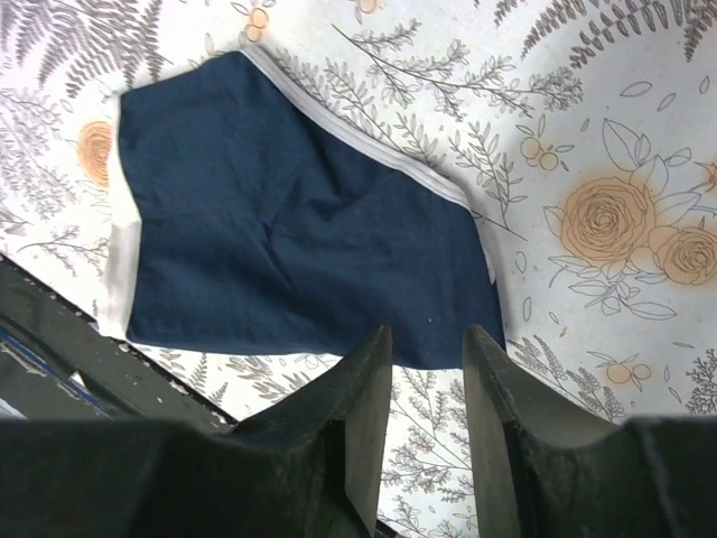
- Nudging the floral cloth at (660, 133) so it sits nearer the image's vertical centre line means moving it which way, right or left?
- Left.
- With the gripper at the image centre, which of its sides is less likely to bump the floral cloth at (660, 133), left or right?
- Left.
